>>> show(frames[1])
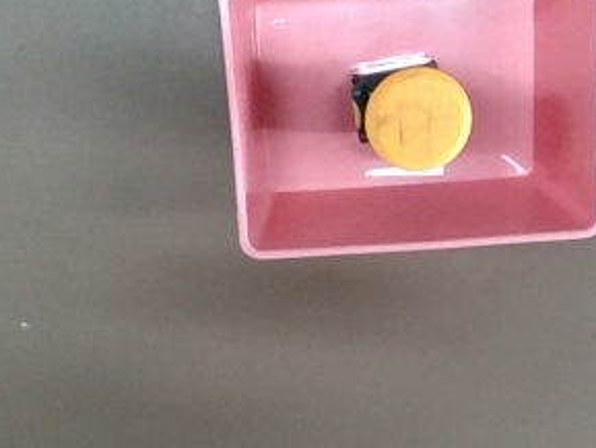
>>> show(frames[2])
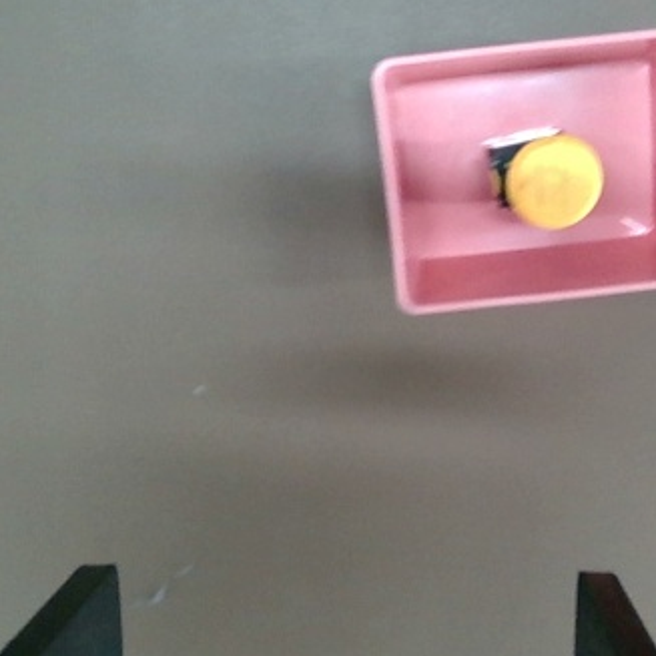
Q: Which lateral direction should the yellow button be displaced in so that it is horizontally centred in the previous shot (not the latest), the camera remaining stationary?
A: Left
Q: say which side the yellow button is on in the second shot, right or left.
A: Right
